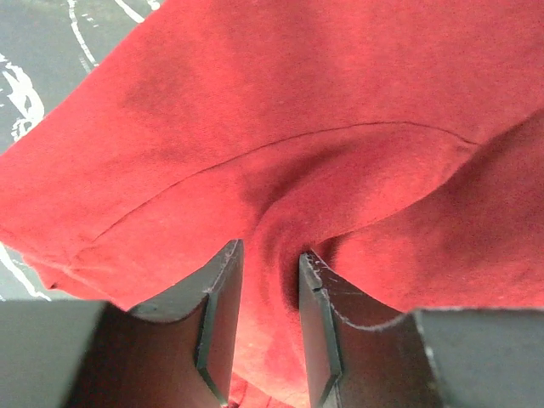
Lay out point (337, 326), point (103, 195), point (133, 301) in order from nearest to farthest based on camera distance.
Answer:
point (337, 326), point (103, 195), point (133, 301)

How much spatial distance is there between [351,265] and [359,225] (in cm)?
2.8

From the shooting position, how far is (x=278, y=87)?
0.473ft

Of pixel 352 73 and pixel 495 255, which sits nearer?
pixel 352 73

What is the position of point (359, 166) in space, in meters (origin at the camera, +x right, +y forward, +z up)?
(0.039, 0.150, 0.019)

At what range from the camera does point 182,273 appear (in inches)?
8.07

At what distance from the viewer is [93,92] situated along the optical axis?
162 millimetres

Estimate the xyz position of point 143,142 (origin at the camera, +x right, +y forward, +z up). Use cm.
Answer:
(-6.6, 16.8, 3.3)

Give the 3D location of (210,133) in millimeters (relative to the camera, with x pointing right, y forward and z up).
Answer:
(-30, 159, 35)

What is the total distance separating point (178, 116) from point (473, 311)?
0.497 feet

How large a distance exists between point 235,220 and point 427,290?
11.0 centimetres

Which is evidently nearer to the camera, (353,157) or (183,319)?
(183,319)

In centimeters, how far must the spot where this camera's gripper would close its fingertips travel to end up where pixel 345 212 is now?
4.0

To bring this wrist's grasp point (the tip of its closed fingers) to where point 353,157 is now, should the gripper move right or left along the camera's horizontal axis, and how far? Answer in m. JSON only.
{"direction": "right", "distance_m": 0.038}

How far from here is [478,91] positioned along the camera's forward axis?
0.422ft

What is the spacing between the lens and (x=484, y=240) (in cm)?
15.9

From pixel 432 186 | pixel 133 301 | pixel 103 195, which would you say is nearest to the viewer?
pixel 432 186

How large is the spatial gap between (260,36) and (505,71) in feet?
0.314

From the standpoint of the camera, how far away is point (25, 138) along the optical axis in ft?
0.594

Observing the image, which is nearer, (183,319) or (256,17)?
(183,319)

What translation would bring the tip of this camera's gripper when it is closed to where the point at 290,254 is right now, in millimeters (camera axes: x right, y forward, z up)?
(10, 15, -4)

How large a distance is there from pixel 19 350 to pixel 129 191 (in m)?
0.161

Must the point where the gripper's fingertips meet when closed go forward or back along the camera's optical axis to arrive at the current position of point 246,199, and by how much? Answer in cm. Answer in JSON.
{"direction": "forward", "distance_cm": 2.0}

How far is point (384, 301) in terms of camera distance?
0.602 ft

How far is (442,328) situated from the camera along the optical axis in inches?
1.29

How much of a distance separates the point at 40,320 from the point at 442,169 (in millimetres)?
151

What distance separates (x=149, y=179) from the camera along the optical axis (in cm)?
17.7
